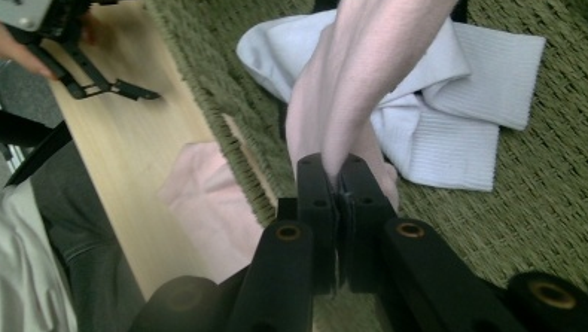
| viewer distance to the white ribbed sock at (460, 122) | 24cm |
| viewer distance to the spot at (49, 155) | 59cm |
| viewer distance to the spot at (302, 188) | 9cm |
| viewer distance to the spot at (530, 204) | 23cm |
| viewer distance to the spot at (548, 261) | 23cm |
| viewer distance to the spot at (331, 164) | 11cm |
